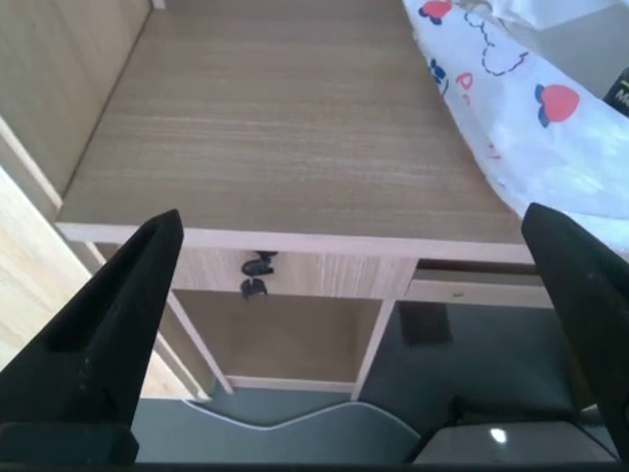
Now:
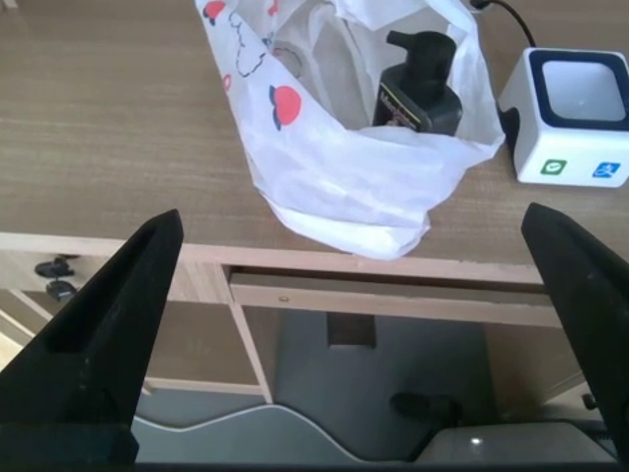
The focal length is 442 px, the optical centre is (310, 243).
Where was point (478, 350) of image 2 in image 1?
[553, 345]
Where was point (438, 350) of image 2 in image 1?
[513, 346]
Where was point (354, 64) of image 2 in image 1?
hidden
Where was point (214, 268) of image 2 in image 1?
[409, 263]
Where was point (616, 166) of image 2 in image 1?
out of view
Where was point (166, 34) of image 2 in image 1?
[320, 33]
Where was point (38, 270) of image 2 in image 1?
[244, 269]
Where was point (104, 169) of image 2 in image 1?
[309, 166]
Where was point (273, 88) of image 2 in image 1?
[540, 87]
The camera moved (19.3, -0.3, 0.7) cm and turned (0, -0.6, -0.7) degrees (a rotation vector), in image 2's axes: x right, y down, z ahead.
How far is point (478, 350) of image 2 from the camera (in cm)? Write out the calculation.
Match in image 1: (553, 345)
Lens distortion: small
With the camera's turn undone = (553, 345) rotated by (0, 0.6, 0.7) degrees = (558, 349)
Parallax in x = 558 − 478 = 80 px
Pixels from centre = 558 − 310 = 248 px
Depth = (focal length × move right − pixels from centre × move ahead) ÷ parallax = (442 × 19.3 − 248 × 0.7) ÷ 80 = (8530.6 − 173.6) ÷ 80 = 8357 ÷ 80 = 104.5 cm
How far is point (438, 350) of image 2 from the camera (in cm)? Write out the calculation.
Match in image 1: (513, 346)
Lens distortion: small
With the camera's turn undone = (513, 346) rotated by (0, 0.6, 0.7) degrees = (517, 349)
Parallax in x = 517 − 438 = 79 px
Pixels from centre = 517 − 310 = 207 px
Depth = (focal length × move right − pixels from centre × move ahead) ÷ parallax = (442 × 19.3 − 207 × 0.7) ÷ 79 = (8530.6 − 144.9) ÷ 79 = 8385.7 ÷ 79 = 106.1 cm
